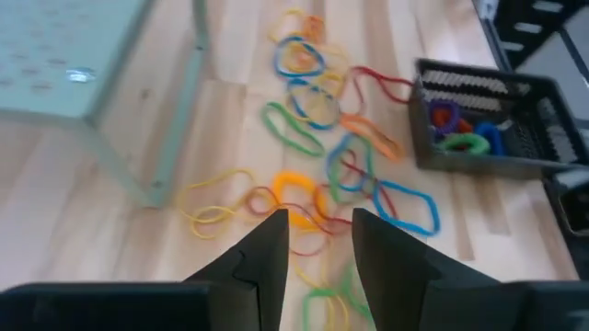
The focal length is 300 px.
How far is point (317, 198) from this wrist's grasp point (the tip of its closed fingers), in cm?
16.2

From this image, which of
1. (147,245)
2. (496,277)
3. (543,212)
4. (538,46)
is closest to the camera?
(147,245)

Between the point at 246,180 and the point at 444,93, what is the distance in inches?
9.20

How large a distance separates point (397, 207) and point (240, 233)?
0.472ft

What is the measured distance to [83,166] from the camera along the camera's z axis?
258 mm

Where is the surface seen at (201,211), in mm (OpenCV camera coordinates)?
(-81, 37, 252)

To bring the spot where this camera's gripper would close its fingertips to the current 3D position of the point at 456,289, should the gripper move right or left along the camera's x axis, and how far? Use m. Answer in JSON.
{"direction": "right", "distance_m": 0.017}

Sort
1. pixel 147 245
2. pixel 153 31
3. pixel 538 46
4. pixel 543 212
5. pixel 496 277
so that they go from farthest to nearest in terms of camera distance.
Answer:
pixel 538 46, pixel 153 31, pixel 543 212, pixel 496 277, pixel 147 245

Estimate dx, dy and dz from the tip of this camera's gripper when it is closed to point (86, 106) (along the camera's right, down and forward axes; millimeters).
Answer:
(-103, -47, 21)

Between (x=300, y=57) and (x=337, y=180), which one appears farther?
(x=300, y=57)

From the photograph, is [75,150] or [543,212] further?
[543,212]

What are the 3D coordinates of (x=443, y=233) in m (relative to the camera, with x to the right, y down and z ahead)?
(0.133, 0.059, 0.269)

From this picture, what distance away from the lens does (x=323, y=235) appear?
0.838ft

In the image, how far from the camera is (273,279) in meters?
0.071

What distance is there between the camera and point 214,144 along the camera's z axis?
0.933ft

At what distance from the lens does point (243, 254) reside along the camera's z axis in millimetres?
70

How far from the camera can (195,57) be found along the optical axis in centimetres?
33.3

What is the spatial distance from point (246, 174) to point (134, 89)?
0.150 metres

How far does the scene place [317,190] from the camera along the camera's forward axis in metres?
0.274

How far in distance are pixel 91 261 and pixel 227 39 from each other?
27.1 centimetres

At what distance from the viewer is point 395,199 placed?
0.280m

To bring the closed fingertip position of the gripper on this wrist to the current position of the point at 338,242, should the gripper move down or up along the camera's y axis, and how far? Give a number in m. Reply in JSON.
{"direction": "down", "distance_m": 0.044}

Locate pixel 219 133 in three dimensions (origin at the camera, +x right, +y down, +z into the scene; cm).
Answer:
(-7.5, -3.4, 29.1)

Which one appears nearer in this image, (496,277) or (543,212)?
(496,277)

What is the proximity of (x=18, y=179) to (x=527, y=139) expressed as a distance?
1.596 ft

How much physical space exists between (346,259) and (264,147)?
0.128 meters

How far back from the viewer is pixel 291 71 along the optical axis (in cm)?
34.1
